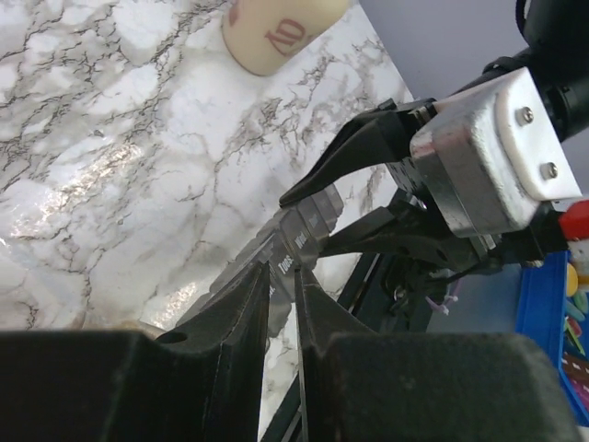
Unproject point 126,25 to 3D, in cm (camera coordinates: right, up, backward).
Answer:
(-14.6, 17.2, -30.6)

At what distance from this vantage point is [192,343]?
0.071 meters

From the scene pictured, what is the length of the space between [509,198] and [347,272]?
0.326m

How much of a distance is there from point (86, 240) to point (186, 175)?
98 millimetres

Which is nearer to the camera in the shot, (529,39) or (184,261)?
(529,39)

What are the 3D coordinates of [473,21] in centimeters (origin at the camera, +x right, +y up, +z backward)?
(27.9, 32.2, -56.3)

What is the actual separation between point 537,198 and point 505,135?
2.3 centimetres

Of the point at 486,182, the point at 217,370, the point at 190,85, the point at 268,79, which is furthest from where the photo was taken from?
the point at 268,79

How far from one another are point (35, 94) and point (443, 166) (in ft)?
0.908

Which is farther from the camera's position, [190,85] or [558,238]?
[190,85]

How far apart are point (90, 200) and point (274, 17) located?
0.732 ft

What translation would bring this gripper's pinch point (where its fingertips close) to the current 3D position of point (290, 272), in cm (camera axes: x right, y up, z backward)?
(0.2, -0.9, -6.3)

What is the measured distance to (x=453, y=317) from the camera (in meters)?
0.572

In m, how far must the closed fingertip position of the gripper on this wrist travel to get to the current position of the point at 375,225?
0.115

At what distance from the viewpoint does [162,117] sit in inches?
12.25

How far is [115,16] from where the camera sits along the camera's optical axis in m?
0.301

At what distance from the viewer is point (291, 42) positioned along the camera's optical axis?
1.127 ft

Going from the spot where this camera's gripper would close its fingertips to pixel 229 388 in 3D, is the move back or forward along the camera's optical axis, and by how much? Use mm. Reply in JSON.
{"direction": "back", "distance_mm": 80}

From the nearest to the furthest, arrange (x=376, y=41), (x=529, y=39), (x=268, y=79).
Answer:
(x=529, y=39) < (x=268, y=79) < (x=376, y=41)

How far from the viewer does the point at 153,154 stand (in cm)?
29.9

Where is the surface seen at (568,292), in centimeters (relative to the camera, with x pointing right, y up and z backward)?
(57.5, -14.2, -75.5)

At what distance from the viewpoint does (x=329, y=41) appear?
0.502 m

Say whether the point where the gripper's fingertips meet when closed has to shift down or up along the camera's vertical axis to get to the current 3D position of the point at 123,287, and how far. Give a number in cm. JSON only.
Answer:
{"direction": "down", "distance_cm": 2.7}

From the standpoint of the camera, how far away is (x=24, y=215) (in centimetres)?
23.2

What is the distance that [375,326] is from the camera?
445 millimetres

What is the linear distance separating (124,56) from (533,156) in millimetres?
312

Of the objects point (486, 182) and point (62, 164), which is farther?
point (62, 164)
